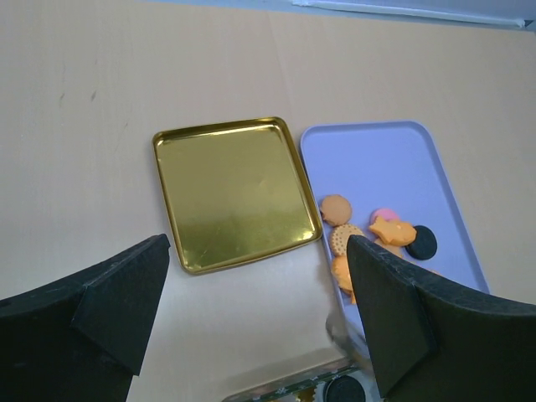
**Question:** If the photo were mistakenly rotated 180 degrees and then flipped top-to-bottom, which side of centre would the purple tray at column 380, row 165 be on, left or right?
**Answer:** left

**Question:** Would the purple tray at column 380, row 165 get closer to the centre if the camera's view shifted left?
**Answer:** no

